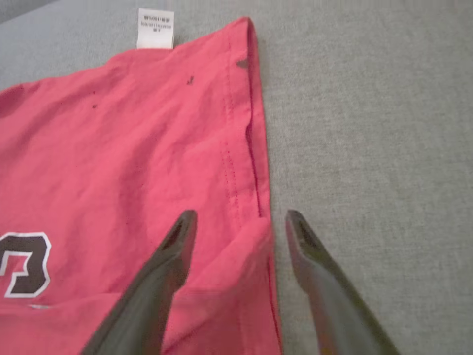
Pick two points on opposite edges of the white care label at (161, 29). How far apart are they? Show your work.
Real size ≈ 2.6 cm
Edges: (138, 28), (174, 30)
Size in pixels = √((174 − 138)² + (30 − 28)²) = 36 px
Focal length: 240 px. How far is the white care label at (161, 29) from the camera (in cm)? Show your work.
Distance from the camera = focal length × real size ÷ size in pixels = 240 × 2.6 ÷ 36 = 17.3 cm
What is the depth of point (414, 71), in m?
0.149
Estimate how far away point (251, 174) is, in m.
0.141
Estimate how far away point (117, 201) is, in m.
0.151
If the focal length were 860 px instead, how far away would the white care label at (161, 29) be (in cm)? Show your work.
Distance from the camera = focal length × real size ÷ size in pixels = 860 × 2.6 ÷ 36 = 62.1 cm
